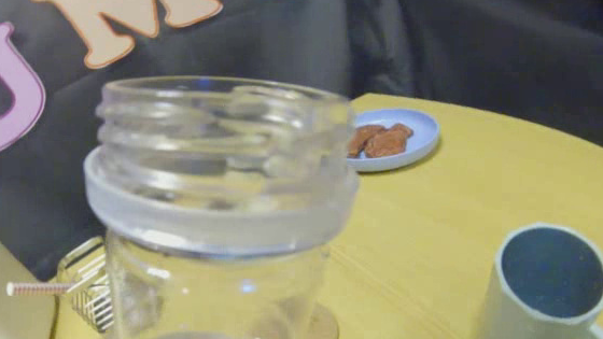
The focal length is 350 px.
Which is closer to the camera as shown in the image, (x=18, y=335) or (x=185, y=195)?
(x=185, y=195)

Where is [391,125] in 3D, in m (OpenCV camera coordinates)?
(0.169, -0.101, 0.647)

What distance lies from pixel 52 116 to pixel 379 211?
64.1 cm

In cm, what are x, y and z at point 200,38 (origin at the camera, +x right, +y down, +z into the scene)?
(-19.4, -35.3, 73.2)

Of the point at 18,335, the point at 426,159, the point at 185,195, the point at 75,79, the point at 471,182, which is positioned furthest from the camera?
the point at 75,79

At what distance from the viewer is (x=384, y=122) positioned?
0.666 m

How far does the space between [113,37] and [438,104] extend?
2.302ft

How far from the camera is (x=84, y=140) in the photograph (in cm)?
63.8

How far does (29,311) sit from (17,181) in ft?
1.305

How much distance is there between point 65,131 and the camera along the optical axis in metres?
0.613

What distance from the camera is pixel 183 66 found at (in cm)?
72.3

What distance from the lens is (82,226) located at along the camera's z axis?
65.5 centimetres

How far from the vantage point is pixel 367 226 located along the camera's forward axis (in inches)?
15.78

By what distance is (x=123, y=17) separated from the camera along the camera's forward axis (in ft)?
2.086

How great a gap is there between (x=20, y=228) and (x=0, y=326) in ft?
1.404

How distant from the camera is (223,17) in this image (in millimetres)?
751

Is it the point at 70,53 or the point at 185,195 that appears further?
the point at 70,53

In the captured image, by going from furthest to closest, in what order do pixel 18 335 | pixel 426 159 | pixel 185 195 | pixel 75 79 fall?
pixel 75 79 → pixel 426 159 → pixel 18 335 → pixel 185 195

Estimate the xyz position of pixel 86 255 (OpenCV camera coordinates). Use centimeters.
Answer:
(-28.1, 12.0, 38.8)

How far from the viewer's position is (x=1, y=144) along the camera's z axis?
0.541 m

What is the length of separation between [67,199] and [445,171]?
0.713 metres

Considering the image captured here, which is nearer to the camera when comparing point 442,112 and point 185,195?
point 185,195

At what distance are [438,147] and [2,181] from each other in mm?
830
